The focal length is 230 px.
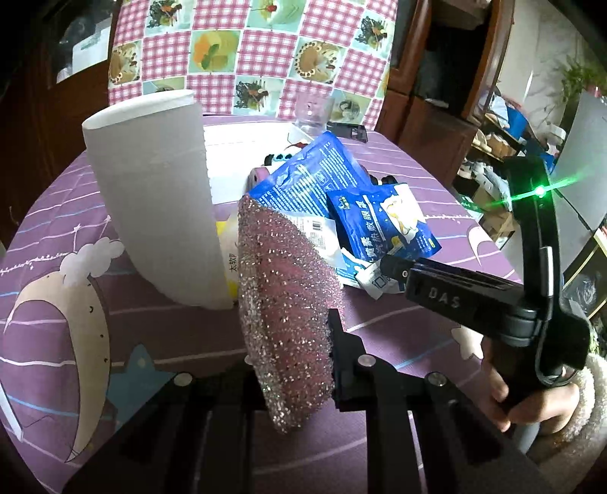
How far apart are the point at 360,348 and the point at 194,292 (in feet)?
0.388

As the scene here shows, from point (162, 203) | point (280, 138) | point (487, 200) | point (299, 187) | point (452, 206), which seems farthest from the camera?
point (487, 200)

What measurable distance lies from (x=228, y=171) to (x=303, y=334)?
0.299 m

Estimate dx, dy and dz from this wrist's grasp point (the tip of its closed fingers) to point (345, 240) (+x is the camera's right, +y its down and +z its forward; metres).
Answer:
(0.035, -0.048, 0.086)

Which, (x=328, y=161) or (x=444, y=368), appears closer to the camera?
(x=444, y=368)

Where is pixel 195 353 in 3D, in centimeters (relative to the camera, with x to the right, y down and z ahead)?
(-7.8, 6.8, 13.8)

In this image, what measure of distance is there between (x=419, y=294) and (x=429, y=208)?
0.898 feet

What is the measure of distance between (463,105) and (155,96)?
0.852 metres

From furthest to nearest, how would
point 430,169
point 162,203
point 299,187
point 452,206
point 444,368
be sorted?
1. point 430,169
2. point 452,206
3. point 299,187
4. point 444,368
5. point 162,203

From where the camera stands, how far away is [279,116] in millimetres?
546

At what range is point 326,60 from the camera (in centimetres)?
41.9

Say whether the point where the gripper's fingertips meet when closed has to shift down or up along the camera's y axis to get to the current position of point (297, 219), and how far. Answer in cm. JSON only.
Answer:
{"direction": "up", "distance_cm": 6.4}

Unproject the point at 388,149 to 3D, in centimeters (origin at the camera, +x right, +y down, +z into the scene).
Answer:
(19.7, -26.0, 50.9)

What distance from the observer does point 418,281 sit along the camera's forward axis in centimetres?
12.5

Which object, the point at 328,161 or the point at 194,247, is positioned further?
the point at 328,161

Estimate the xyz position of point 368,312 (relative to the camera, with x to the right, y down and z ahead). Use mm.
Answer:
(50, 49, 188)

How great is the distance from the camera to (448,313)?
4.18 inches

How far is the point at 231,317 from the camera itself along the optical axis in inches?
6.46

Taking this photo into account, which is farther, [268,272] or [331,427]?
[331,427]

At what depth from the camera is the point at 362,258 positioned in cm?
21.2

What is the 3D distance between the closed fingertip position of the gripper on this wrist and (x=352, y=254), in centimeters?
9.6

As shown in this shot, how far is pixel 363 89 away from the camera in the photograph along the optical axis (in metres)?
0.502

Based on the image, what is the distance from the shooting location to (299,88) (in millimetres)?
482

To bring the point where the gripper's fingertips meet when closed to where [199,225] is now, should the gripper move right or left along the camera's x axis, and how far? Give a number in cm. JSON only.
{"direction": "left", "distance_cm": 5.8}

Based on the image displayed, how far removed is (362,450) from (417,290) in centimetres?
11.3

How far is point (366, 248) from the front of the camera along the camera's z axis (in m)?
0.217

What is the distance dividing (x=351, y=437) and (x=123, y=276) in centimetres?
22.5
